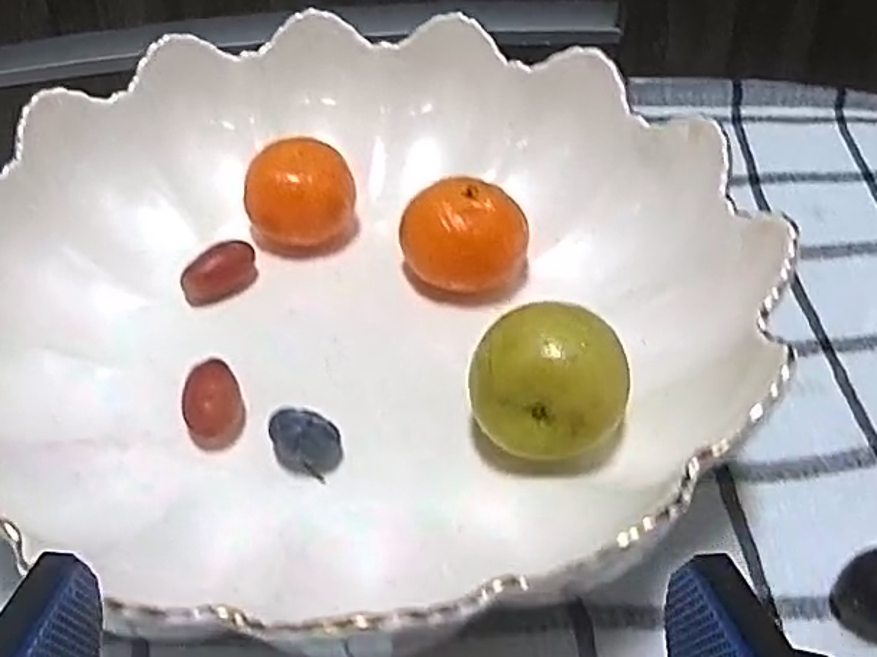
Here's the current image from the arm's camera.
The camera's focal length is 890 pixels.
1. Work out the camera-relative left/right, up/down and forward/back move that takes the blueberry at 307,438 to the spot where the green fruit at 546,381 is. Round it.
7 cm to the right, then 2 cm up, then 2 cm back.
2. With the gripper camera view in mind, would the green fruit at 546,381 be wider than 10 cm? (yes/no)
No.
